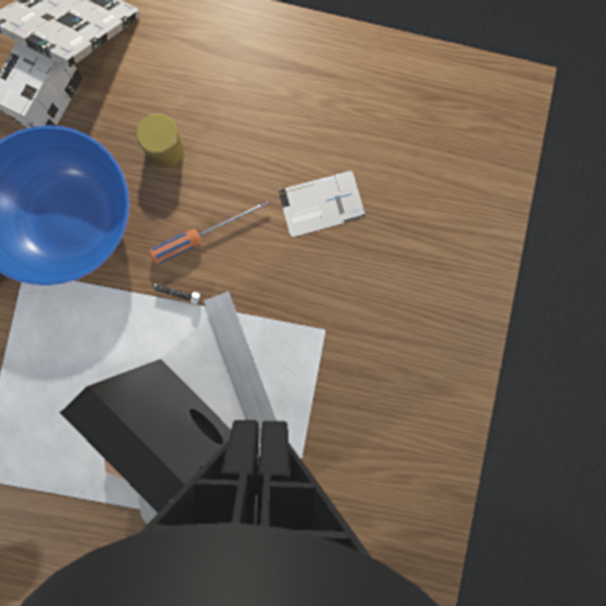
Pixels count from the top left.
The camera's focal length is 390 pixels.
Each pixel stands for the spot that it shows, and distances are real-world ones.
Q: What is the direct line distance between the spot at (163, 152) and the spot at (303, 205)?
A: 16 centimetres
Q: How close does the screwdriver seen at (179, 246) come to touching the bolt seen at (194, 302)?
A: 2 centimetres
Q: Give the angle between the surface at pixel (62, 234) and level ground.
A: 0°
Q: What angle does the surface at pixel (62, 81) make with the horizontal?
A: 90°
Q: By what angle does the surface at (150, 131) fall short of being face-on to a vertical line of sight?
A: 0°
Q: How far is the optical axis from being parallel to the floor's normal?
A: 7°
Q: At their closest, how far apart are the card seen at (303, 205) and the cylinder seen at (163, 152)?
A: 11 centimetres
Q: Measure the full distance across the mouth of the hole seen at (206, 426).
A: 4 centimetres
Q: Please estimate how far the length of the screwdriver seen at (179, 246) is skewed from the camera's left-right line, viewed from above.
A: 26°
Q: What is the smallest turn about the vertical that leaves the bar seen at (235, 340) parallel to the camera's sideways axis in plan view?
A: 69°
